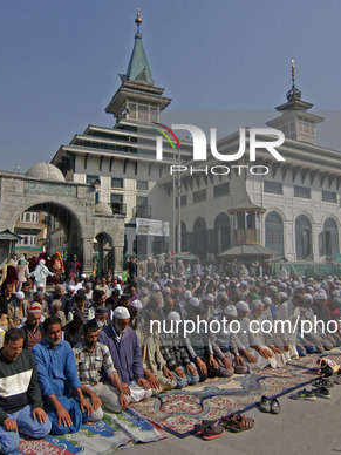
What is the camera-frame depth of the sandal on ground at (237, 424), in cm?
397.9
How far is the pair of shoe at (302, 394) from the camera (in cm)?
487.5
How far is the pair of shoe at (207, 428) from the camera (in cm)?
381.2
